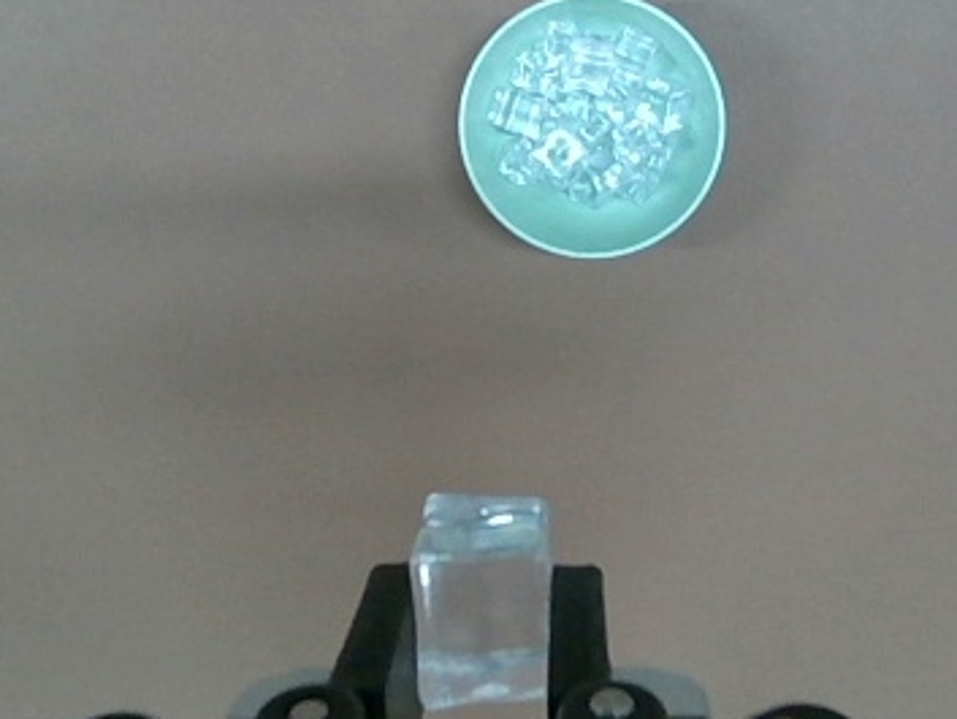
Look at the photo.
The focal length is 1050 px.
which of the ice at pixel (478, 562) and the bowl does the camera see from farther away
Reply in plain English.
Between the bowl and the ice at pixel (478, 562), the one that lies farther from the camera is the bowl.
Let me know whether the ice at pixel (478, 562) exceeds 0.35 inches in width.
yes
